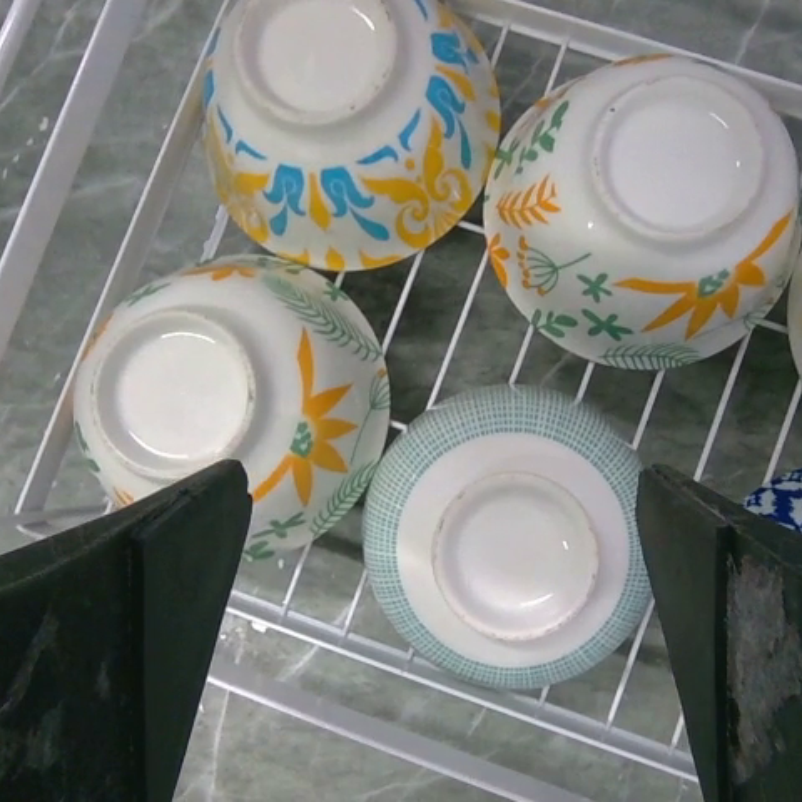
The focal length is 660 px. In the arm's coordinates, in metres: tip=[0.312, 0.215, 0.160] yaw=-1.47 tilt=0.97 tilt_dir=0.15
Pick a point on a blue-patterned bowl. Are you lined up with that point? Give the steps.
Blue-patterned bowl: at (505, 560)
Going straight down, the gripper lands at: (469, 464)
Offset right in the picture ≈ 0.012 m
Offset up in the picture ≈ -0.027 m
Picture right, in the arm's axes = (cos(yaw), sin(yaw)) = (cos(-1.47), sin(-1.47)) = (0.101, -0.995)
Picture up, in the arm's axes = (-sin(yaw), cos(yaw)) = (0.995, 0.101)
Move = offset right · picture right + offset up · picture up = 0.012 · (0.101, -0.995) + (-0.027) · (0.995, 0.101) = (-0.026, -0.015) m
New position = tip + move = (0.312, 0.215) + (-0.026, -0.015) = (0.286, 0.200) m
Length of the move = √((-0.026)² + (-0.015)²) = 0.030 m
Lined up (within 0.02 m)? 0.030 ≥ 0.02, so no
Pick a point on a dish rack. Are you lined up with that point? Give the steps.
Dish rack: at (32, 234)
Going straight down, the gripper lands at: (469, 464)
Offset right in the picture ≈ -0.137 m
Offset up in the picture ≈ 0.071 m
Picture right, in the arm's axes = (cos(yaw), sin(yaw)) = (cos(-1.47), sin(-1.47)) = (0.101, -0.995)
Picture up, in the arm's axes = (-sin(yaw), cos(yaw)) = (0.995, 0.101)
Move = offset right · picture right + offset up · picture up = -0.137 · (0.101, -0.995) + 0.071 · (0.995, 0.101) = (0.057, 0.143) m
New position = tip + move = (0.312, 0.215) + (0.057, 0.143) = (0.369, 0.358) m
Length of the move = √(0.057² + 0.143²) = 0.154 m
Lined up (within 0.02 m)? 0.154 ≥ 0.02, so no
